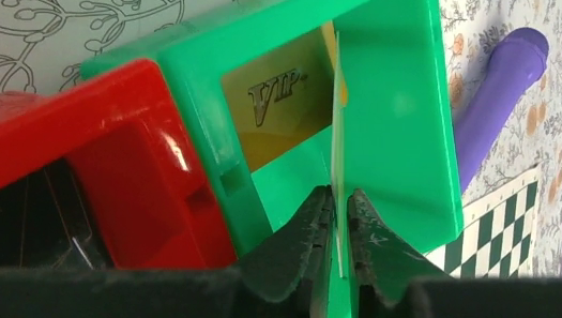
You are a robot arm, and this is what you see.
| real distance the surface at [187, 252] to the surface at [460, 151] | 27.0 centimeters. |
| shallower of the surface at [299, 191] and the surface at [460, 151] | The surface at [299, 191]. |
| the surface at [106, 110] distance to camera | 9.3 centimeters. |
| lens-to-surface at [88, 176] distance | 14.4 centimeters. |
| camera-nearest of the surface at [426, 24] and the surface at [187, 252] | The surface at [187, 252]. |
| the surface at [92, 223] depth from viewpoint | 15.4 centimeters. |
